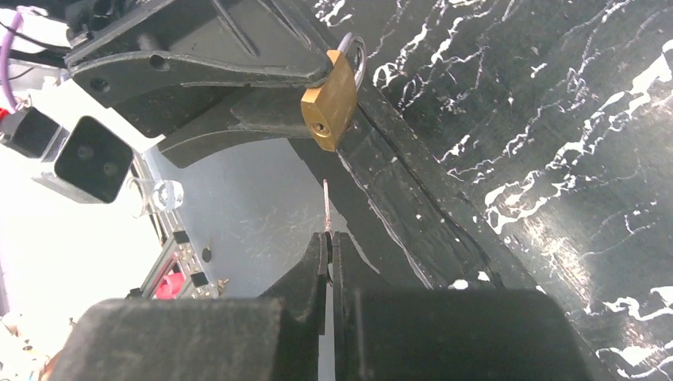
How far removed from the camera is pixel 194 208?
0.745 m

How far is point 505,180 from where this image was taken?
351 mm

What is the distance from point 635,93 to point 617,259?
0.465ft

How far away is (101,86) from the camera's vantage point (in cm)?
16.5

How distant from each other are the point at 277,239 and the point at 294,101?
0.414 m

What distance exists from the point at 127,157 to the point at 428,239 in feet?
1.051

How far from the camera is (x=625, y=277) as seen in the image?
11.61 inches

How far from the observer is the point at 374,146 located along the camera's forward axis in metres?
0.451

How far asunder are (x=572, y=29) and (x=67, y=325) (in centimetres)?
112.5

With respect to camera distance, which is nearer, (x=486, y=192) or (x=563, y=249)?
(x=563, y=249)

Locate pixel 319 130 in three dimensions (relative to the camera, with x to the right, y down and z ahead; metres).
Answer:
(-0.008, -0.029, 0.160)

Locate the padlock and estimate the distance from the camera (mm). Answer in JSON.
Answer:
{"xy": [329, 98], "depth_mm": 150}

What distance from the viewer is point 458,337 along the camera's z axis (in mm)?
36

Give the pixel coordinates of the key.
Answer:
[327,205]

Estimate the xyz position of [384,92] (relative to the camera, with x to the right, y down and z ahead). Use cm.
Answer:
(6.0, -12.8, 43.3)

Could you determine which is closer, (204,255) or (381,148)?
(381,148)

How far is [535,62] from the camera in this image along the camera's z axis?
32.7 cm

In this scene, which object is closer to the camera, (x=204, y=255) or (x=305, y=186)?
(x=305, y=186)

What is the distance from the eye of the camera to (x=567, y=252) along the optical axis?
32.1 cm
